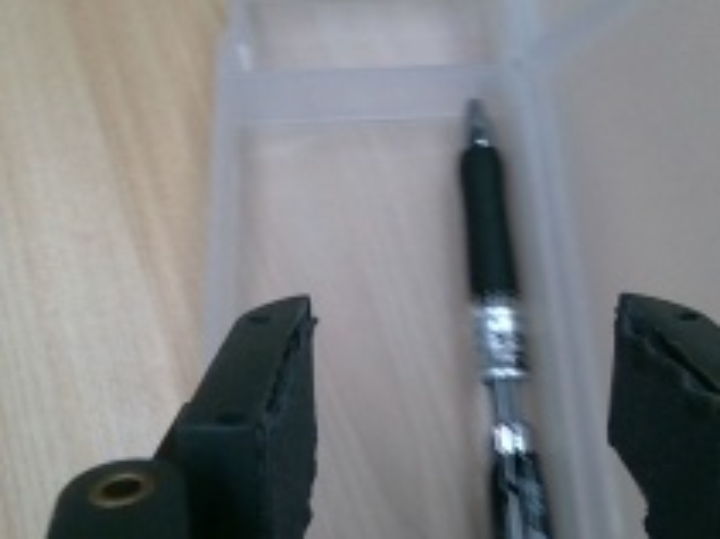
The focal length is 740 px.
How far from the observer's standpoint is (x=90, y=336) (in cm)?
17.3

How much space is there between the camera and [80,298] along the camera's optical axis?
177mm

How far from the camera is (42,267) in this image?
181 millimetres

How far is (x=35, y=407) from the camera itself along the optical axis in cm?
16.7

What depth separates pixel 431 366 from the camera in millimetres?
167

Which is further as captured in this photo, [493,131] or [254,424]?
[493,131]

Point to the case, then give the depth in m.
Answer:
(363, 46), 0.205 m

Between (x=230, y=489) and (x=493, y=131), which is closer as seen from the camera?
(x=230, y=489)

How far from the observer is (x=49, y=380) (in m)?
0.169

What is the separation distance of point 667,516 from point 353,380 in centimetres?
9.4

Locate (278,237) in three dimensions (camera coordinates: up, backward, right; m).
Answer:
(0.008, -0.182, -0.020)

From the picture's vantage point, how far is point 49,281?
17.9 cm

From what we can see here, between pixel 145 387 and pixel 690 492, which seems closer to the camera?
pixel 690 492

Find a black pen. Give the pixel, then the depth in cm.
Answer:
[499,387], 16.1 cm

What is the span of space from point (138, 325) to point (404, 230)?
0.066m

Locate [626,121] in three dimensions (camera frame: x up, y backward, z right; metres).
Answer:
(0.039, -0.193, 0.070)

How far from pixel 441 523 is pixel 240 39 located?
138mm

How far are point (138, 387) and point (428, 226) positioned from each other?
77 mm

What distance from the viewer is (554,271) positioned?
176mm
